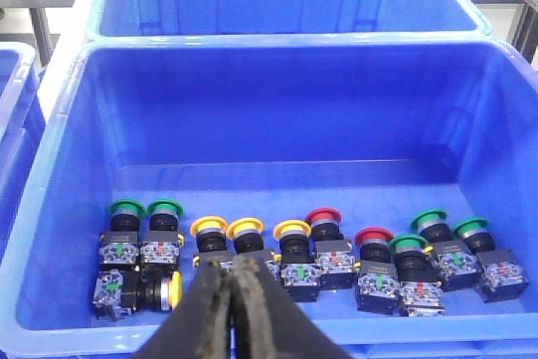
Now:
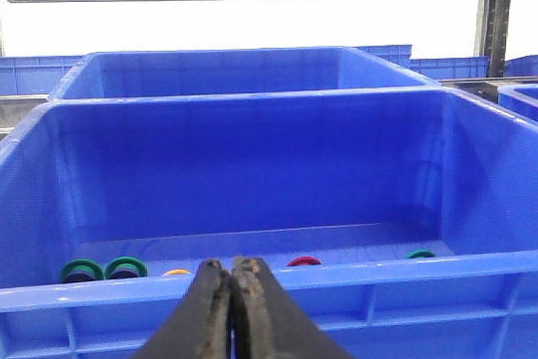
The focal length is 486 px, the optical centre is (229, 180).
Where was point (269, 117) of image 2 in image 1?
[307, 64]
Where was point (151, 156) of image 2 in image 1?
[188, 96]
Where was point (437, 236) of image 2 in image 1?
[454, 180]
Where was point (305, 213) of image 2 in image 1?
[332, 148]
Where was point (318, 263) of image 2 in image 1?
[337, 214]
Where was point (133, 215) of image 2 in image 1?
[169, 145]
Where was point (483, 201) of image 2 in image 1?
[504, 168]
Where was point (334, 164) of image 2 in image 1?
[366, 108]
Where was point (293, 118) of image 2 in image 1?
[331, 66]
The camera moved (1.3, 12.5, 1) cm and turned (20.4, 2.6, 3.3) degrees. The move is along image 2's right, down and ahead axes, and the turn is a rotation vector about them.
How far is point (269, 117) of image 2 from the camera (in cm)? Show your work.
In image 1: (307, 64)
Lens distortion: small
Without the rotation = (307, 64) rotated by (-20.4, -2.6, -3.3) degrees = (281, 236)
Parallax in y = 236 − 117 = 119 px
Pixels from centre = 236 − 180 = 56 px
Depth = (focal length × move down − pixels from centre × move ahead) ÷ parallax = (486 × 12.5 − 56 × 1) ÷ 119 = (6075 − 56) ÷ 119 = 6019 ÷ 119 = 50.6 cm
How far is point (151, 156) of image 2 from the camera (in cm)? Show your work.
In image 1: (188, 96)
Lens distortion: small
Without the rotation = (188, 96) rotated by (-20.4, -2.6, -3.3) degrees = (166, 274)
Parallax in y = 274 − 156 = 118 px
Pixels from centre = 274 − 180 = 94 px
Depth = (focal length × move down − pixels from centre × move ahead) ÷ parallax = (486 × 12.5 − 94 × 1) ÷ 118 = (6075 − 94) ÷ 118 = 5981 ÷ 118 = 50.7 cm
